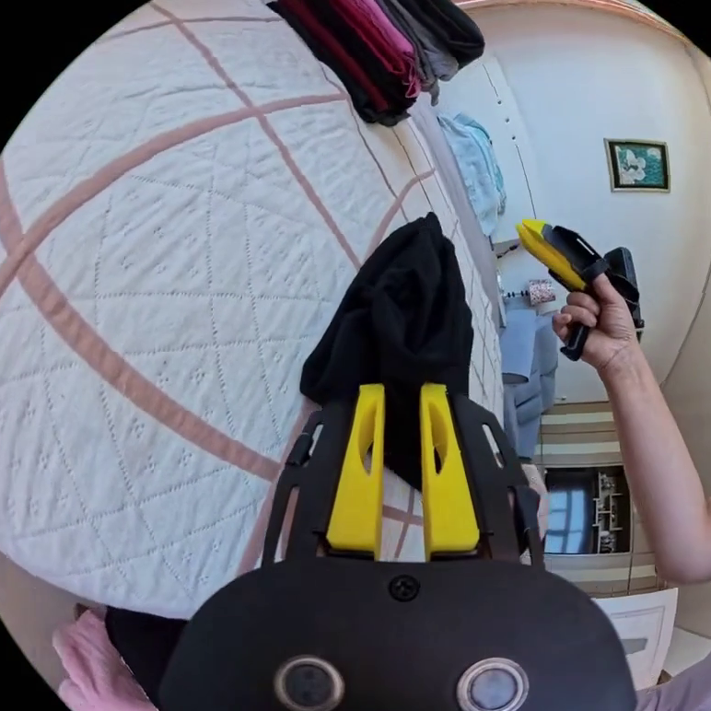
Input: Where along the depth axis is the spot at pixel (x=585, y=201), counting from the camera in inches?
Output: 38.3 inches
Input: Distance from the spot at pixel (x=501, y=178) to the spot at pixel (x=585, y=201) in inches?
Output: 22.3 inches
Input: Which one is closer up, the spot at pixel (x=435, y=511) or the spot at pixel (x=604, y=340)?
Output: the spot at pixel (x=435, y=511)
Input: Which is nearer in depth, the spot at pixel (x=501, y=178) or the spot at pixel (x=277, y=332)?
Output: the spot at pixel (x=277, y=332)
Input: How far does the spot at pixel (x=198, y=280) lie from the point of view of this shot in inches?
Output: 3.6 inches
Input: Depth reading at the spot at pixel (x=368, y=503) in inches?
Output: 2.6 inches
